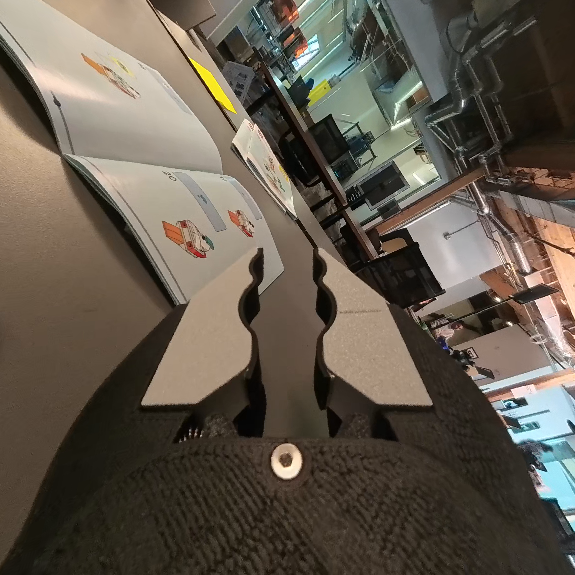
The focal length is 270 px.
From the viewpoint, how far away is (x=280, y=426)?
0.180 m

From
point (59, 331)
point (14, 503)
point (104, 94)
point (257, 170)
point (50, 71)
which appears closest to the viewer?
point (14, 503)

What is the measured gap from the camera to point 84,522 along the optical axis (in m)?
0.045

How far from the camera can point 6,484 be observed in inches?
2.98

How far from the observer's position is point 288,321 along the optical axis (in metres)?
0.259

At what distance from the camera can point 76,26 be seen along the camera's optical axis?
7.51 inches

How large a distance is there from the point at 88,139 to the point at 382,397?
19.1 centimetres

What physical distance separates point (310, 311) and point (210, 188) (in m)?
0.174

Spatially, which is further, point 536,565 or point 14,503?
point 14,503

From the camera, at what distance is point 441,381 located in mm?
69

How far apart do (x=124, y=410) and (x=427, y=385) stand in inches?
2.89

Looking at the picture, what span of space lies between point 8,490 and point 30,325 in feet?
0.156

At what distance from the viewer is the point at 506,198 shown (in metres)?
4.006

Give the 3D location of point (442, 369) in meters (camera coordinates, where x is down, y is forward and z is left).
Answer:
(0.022, 0.072, -0.042)

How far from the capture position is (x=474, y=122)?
166.05 inches

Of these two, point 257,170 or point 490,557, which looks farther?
point 257,170

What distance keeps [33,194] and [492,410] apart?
178 millimetres

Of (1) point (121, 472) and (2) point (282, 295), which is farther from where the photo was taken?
(2) point (282, 295)

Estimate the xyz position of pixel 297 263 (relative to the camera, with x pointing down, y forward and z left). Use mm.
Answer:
(-33, 362, -15)

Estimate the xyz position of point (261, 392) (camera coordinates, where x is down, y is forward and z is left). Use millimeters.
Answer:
(68, 179, 16)

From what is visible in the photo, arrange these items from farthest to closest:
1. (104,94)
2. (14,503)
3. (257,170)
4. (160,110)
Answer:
1. (257,170)
2. (160,110)
3. (104,94)
4. (14,503)

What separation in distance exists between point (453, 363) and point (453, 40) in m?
5.211

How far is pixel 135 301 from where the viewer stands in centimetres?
13.2
